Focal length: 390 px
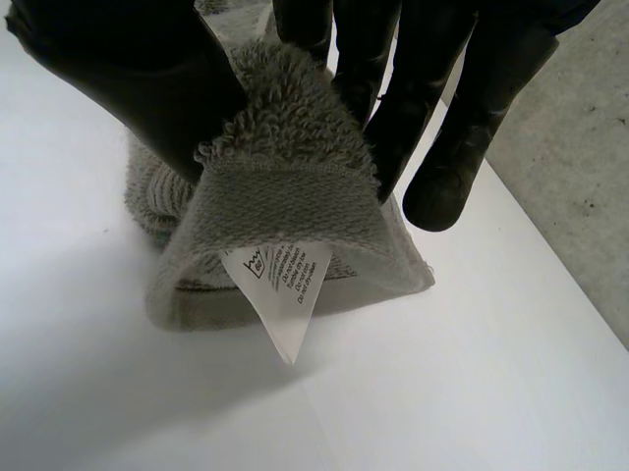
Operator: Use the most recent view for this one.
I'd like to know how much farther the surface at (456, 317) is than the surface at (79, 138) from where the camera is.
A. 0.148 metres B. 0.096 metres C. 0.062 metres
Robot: B.
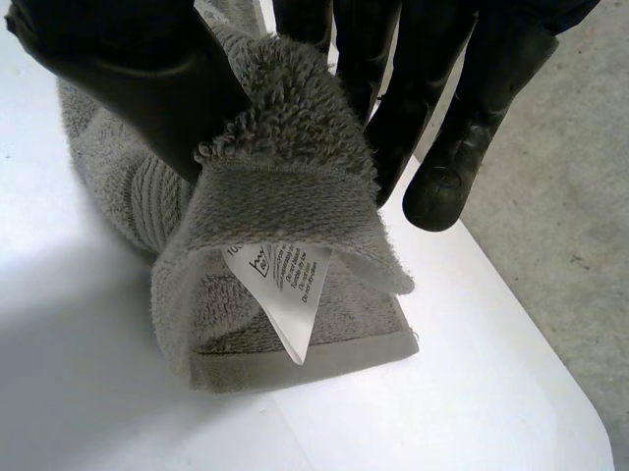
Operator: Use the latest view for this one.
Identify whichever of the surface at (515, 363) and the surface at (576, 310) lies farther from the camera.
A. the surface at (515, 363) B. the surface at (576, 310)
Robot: B.
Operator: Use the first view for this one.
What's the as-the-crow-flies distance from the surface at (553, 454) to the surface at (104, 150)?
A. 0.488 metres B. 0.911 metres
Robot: A.
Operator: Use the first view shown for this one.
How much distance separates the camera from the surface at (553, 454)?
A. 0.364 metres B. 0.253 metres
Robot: A.
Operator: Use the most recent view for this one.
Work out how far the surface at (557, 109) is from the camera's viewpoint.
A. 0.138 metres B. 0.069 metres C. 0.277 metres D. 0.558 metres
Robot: D.
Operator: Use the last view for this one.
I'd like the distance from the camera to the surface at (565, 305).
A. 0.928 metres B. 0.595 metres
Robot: B.
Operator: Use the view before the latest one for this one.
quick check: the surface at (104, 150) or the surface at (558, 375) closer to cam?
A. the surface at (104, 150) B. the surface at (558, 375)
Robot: A.
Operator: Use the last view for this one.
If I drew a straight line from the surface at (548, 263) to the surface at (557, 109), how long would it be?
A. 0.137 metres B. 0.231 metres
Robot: B.
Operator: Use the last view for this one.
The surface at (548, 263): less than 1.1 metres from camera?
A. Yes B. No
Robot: A.
